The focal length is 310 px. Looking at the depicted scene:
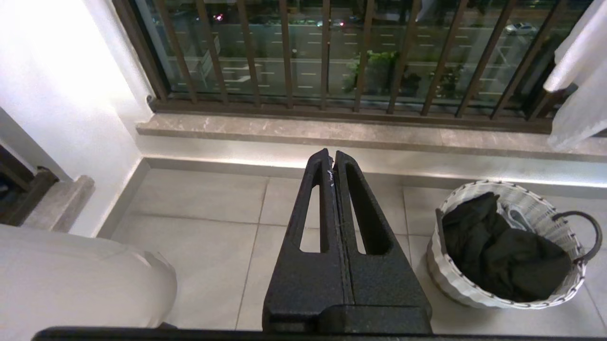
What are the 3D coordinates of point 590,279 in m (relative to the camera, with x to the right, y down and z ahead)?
(1.024, 0.395, 1.108)

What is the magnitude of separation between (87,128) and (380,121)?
106.3cm

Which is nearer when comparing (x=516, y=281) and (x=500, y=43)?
(x=516, y=281)

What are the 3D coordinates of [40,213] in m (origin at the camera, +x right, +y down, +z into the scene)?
(-0.854, 0.142, 0.997)

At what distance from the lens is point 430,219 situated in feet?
4.135

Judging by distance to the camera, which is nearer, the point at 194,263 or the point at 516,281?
the point at 516,281

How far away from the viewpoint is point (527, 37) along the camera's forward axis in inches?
37.61

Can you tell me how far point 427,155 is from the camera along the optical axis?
4.031ft

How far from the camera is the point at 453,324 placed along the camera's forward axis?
102.2 centimetres

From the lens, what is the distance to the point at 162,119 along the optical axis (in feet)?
4.082

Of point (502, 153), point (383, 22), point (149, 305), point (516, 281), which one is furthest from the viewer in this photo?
point (502, 153)

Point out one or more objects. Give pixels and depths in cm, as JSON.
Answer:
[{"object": "basket", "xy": [455, 284], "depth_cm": 85.6}]

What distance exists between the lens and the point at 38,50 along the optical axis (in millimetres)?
906

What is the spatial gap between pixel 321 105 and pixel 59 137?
2.909 ft

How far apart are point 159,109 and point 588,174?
5.697 ft

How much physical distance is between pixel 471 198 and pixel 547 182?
0.548 meters

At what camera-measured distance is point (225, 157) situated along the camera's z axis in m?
1.355

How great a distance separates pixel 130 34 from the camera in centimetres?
106.4
